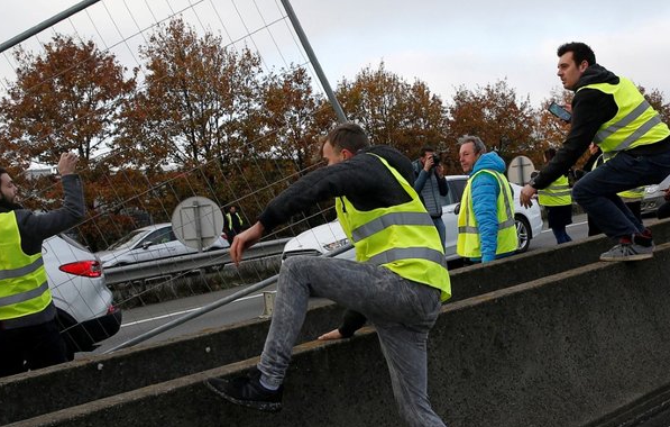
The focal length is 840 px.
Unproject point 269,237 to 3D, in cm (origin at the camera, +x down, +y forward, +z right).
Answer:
(17, 584, -45)

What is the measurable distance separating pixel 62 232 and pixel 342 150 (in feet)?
6.85

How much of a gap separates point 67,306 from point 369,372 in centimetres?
264

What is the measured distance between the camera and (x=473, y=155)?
26.1 feet

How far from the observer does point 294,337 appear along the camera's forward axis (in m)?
3.39

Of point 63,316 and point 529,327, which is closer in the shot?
point 529,327

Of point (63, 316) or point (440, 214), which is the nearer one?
point (63, 316)

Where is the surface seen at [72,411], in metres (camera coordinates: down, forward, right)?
(0.69, 2.93, -0.91)

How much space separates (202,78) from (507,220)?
3.93 meters

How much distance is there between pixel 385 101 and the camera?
5940cm

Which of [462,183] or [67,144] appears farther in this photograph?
[462,183]

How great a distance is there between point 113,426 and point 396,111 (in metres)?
57.3

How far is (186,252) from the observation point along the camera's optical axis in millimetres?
5223

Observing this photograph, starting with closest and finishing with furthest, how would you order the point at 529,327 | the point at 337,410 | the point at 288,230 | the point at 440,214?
the point at 337,410, the point at 529,327, the point at 288,230, the point at 440,214

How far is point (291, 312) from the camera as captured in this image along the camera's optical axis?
3.43 metres

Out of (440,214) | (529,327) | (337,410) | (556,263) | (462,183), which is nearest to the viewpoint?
(337,410)

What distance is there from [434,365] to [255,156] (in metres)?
1.95

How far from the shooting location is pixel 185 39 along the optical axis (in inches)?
203

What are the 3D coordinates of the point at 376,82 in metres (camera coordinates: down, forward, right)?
(-9.05, 58.88, 2.90)

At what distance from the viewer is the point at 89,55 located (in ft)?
16.8

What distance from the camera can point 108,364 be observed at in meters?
4.68

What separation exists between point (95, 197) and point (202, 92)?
2.94ft

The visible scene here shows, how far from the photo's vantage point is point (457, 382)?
4.11m
